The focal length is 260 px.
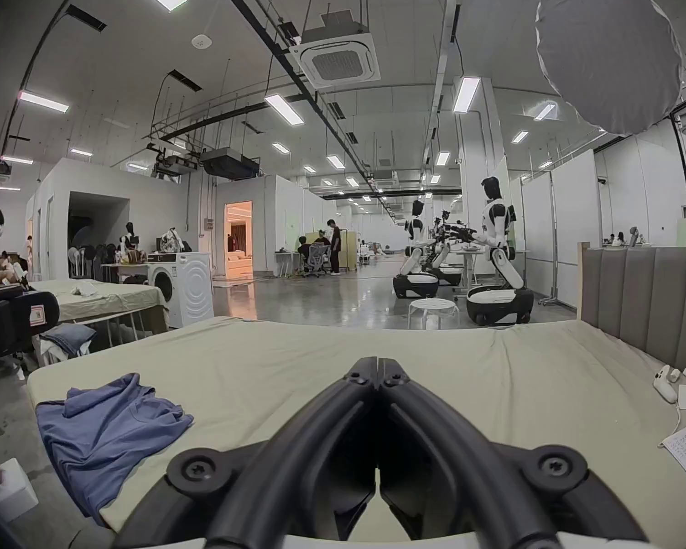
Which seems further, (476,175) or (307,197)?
(307,197)

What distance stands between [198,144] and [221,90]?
6.579 ft

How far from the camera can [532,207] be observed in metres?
3.217

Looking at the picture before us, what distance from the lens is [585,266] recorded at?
82.6cm

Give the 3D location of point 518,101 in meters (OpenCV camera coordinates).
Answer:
(4.908, -4.901, 5.080)

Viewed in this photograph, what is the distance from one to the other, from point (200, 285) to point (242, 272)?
17.785 feet

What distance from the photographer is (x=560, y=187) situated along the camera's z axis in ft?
7.581

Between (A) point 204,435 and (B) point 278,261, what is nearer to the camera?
(A) point 204,435

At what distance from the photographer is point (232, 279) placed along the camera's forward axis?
24.089 ft

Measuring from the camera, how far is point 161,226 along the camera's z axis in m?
6.421

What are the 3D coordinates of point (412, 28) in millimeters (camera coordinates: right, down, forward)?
(1206, -4854, 3421)

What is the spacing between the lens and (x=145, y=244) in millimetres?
5814

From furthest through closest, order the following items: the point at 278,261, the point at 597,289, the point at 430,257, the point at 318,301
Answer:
the point at 278,261 > the point at 430,257 > the point at 318,301 > the point at 597,289

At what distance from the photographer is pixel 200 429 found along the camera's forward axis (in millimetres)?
448

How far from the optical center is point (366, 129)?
25.771 feet

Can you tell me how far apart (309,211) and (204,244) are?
11.679 ft

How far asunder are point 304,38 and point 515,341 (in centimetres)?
366.5

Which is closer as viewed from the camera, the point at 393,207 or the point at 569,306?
the point at 569,306

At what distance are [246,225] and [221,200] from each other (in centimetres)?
125.5

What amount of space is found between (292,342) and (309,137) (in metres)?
8.564

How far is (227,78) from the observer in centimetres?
489.8

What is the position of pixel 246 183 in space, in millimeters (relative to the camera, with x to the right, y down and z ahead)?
(-3100, -2792, 7579)

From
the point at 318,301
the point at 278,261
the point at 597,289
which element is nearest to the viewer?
the point at 597,289
